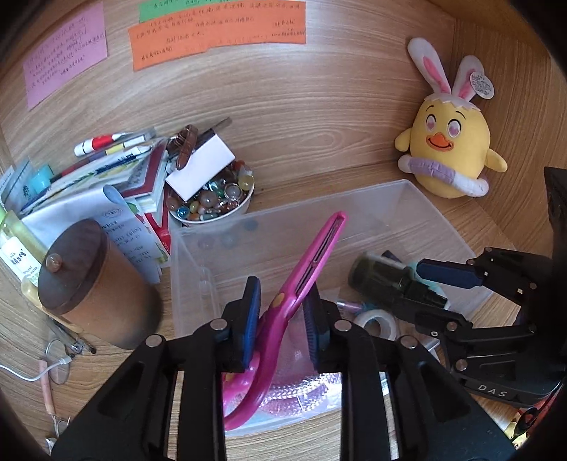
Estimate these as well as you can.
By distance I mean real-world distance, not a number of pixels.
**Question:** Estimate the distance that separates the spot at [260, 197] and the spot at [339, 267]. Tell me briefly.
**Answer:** approx 15.4 cm

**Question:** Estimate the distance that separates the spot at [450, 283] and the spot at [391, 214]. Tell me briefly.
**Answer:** approx 13.8 cm

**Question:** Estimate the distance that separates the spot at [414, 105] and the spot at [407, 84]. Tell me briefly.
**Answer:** approx 4.9 cm

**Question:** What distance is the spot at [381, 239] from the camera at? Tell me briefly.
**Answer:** Roughly 25.8 cm from the viewpoint.

